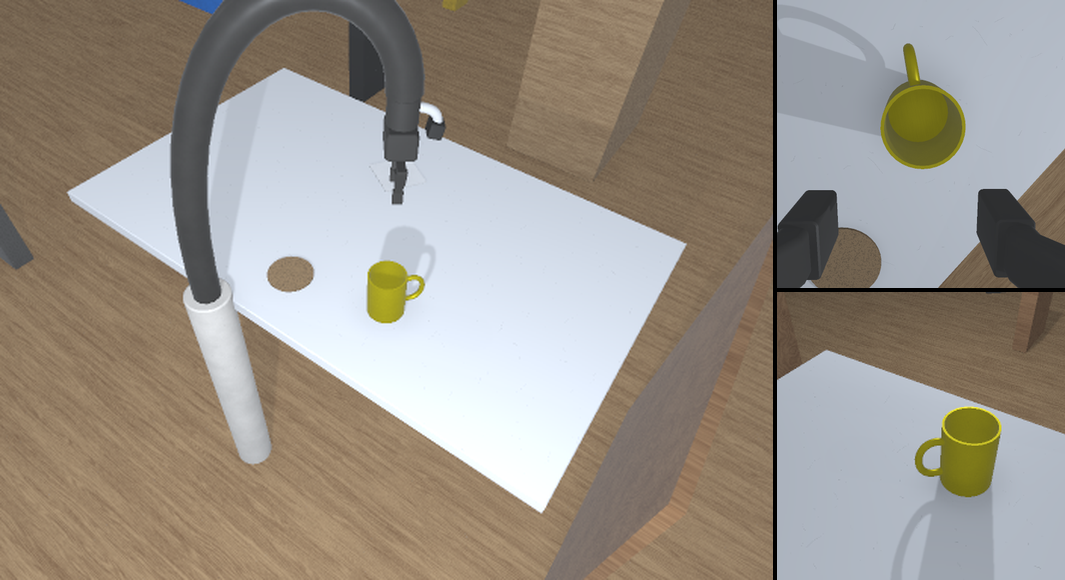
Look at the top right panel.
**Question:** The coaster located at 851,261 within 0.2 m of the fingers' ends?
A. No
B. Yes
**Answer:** A. No

